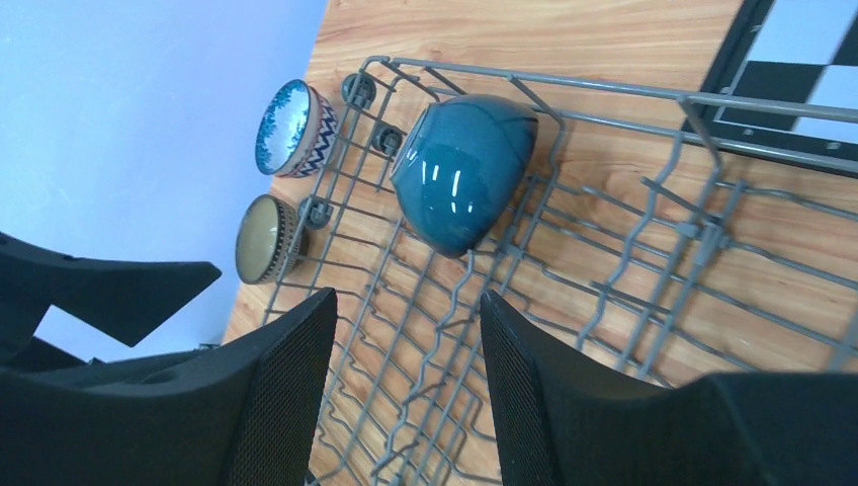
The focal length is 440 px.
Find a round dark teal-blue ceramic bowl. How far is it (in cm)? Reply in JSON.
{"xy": [462, 157], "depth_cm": 27.1}
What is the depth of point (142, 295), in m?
0.27
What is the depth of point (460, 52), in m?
0.43
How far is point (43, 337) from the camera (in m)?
0.59
